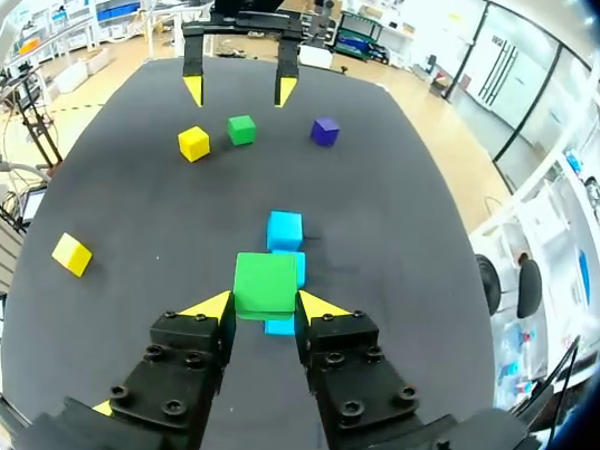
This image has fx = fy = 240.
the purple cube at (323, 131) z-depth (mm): 332
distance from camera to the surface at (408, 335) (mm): 225
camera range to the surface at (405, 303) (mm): 246
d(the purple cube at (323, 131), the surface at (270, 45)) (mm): 3081
